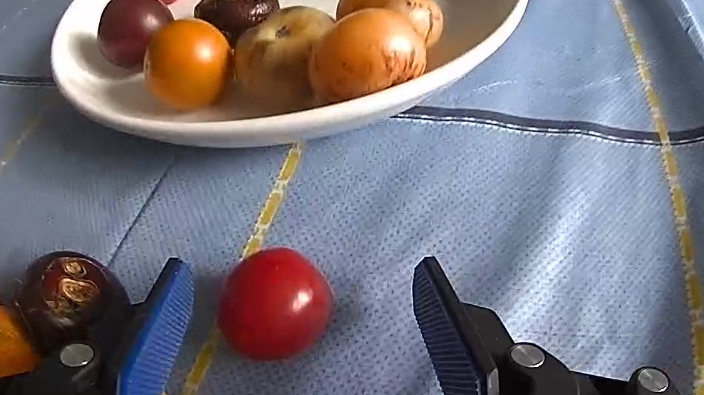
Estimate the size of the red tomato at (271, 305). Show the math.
Real size: about 3.0 cm
Edge pixels: (235, 268), (311, 347)
Apparent size = sqrt((311 - 235)^2 + (347 - 268)^2) = 110 px
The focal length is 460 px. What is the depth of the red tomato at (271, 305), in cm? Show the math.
Depth = focal length * real size / apparent size = 460 * 3.0 / 110 = 12.5 cm
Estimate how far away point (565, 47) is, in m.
0.20
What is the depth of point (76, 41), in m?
0.22
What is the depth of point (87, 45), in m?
0.22
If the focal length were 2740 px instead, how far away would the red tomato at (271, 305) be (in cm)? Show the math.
Depth = focal length * real size / apparent size = 2740 * 3.0 / 110 = 74.7 cm
